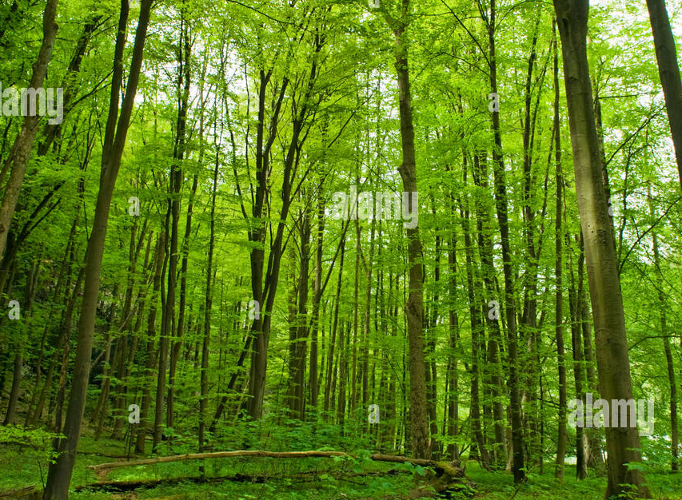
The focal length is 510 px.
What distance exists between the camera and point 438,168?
45.6 feet

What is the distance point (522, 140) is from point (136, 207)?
11248 mm

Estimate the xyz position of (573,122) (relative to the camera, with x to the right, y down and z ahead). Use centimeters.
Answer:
(327, -179, 696)

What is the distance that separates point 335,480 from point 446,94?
33.8 ft

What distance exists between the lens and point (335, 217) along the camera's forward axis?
20.6 m

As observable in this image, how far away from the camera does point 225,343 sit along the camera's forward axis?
13.3m

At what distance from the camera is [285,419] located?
1105cm

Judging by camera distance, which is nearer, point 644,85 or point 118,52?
point 118,52

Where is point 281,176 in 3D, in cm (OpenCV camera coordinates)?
(-208, -267, 1860)

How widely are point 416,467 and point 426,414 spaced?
3.43 m

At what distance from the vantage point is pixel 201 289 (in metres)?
23.7

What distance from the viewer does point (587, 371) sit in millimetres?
13688

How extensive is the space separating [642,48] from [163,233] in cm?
1555

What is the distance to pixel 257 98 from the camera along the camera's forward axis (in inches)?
703

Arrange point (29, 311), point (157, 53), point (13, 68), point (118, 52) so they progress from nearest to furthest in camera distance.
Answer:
point (118, 52)
point (13, 68)
point (157, 53)
point (29, 311)

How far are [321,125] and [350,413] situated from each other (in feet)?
38.9

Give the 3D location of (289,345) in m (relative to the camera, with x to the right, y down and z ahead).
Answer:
(-1.74, 3.28, 17.82)

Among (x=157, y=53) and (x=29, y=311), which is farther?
(x=29, y=311)

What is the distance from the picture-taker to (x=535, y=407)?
1049 cm

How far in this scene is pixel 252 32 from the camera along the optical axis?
34.1 feet

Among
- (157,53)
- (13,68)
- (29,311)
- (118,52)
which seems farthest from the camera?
(29,311)

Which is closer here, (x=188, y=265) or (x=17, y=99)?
(x=17, y=99)

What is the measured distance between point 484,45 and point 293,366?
12105 millimetres
